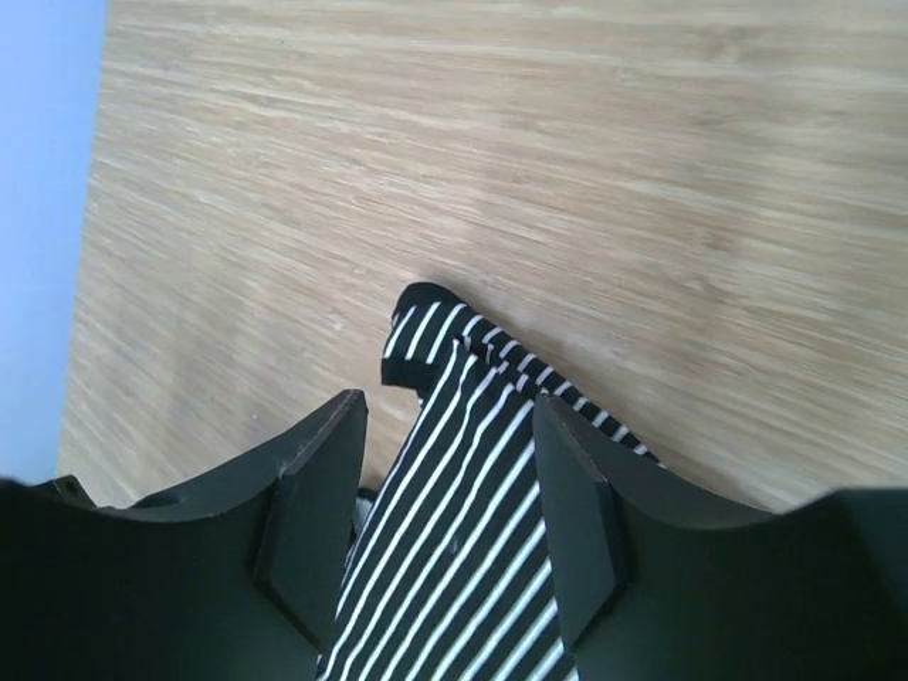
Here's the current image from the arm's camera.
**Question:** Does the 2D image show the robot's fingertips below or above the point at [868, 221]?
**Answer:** below

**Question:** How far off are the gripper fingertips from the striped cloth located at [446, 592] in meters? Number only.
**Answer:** 0.114

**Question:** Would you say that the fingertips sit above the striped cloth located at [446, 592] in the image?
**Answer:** yes

